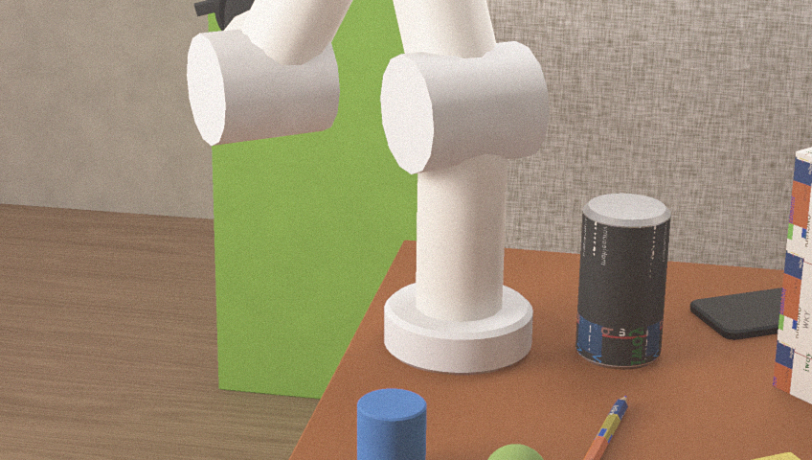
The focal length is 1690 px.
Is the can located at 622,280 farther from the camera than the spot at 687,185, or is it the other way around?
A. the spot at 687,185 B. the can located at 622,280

A.

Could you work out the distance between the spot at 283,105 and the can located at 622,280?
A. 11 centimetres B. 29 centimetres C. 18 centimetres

B.

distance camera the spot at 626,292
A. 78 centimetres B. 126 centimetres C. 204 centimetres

B.

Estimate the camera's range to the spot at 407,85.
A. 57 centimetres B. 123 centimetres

B.

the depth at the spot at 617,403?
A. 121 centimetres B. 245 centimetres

A.

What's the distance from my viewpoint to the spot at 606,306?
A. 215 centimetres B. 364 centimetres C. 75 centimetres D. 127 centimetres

D.

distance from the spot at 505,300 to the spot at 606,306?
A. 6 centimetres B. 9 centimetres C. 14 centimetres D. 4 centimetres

B.

